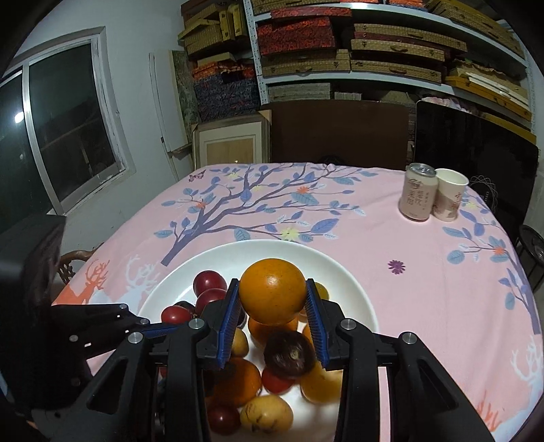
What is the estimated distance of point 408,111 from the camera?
81.8 cm

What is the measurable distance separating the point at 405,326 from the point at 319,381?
12.2cm

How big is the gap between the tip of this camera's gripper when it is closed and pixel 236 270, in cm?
14.7

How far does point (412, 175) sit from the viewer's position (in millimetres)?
284

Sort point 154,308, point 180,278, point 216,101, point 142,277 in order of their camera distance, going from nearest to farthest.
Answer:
point 154,308 → point 180,278 → point 142,277 → point 216,101

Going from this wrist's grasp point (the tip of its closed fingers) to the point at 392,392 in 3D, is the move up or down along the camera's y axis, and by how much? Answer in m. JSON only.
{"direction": "down", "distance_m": 0.024}

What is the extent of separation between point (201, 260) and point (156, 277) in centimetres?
10.2

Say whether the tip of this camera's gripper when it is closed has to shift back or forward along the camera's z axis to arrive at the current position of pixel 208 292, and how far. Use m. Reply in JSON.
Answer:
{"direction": "forward", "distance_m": 0.051}

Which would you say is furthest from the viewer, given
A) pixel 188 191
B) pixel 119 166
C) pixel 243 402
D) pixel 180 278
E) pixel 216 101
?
pixel 216 101

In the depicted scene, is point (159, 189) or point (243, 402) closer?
point (243, 402)

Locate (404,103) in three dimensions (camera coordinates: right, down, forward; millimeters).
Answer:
(751, -734, 855)

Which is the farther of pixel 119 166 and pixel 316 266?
pixel 119 166

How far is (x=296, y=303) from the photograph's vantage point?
10.1 centimetres

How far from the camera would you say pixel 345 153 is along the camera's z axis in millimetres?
1107

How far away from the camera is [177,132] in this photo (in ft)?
4.41

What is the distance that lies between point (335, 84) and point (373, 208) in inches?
41.20

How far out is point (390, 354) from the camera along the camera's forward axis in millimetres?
61

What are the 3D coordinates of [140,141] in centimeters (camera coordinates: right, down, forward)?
(-89.1, -60.4, 110.3)

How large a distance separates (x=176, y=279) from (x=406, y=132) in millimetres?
1228

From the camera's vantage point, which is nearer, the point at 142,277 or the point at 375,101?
the point at 142,277

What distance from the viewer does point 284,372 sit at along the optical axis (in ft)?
0.43

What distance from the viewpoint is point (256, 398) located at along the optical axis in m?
0.12

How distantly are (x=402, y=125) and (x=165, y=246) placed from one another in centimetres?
121.0

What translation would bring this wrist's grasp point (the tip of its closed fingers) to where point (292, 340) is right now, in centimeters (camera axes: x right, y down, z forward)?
(1.3, 4.6, 1.5)

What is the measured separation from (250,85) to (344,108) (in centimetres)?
65.3

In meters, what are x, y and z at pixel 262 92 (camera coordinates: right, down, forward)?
(-0.070, -0.889, 1.130)

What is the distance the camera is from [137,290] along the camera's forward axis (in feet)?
0.89
